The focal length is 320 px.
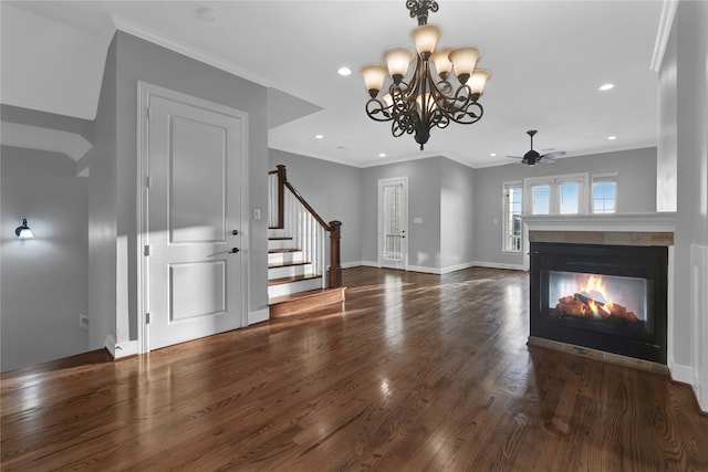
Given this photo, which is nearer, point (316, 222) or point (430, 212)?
point (316, 222)

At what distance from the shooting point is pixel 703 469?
57.3 inches

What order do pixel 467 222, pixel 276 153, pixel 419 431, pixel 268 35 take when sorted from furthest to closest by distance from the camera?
pixel 467 222 → pixel 276 153 → pixel 268 35 → pixel 419 431

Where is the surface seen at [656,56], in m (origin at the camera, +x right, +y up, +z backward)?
(3.05, 1.80, -3.25)

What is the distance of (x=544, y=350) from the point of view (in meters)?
2.88

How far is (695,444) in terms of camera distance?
1.62m

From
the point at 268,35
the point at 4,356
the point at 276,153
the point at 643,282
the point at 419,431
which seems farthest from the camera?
the point at 276,153

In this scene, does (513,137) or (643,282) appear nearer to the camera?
(643,282)

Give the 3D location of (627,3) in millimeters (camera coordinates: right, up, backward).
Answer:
(2155, 1828, -2541)

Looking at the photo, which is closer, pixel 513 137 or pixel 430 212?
pixel 513 137

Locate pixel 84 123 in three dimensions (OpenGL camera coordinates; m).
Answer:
(-3.28, 1.37, -3.93)

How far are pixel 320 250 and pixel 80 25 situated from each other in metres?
3.48

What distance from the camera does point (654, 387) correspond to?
2.20 metres

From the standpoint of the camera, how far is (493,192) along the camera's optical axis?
8.56 meters

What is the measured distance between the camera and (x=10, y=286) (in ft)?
15.9

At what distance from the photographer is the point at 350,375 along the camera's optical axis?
2408 mm

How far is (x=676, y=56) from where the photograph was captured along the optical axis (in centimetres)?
247

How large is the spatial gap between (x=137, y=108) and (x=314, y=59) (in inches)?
68.4

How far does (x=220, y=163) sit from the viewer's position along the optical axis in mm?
3379

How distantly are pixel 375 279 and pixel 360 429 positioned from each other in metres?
5.05

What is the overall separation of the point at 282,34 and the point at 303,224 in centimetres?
265

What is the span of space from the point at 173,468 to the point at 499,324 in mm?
3293

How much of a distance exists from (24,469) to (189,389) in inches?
32.6
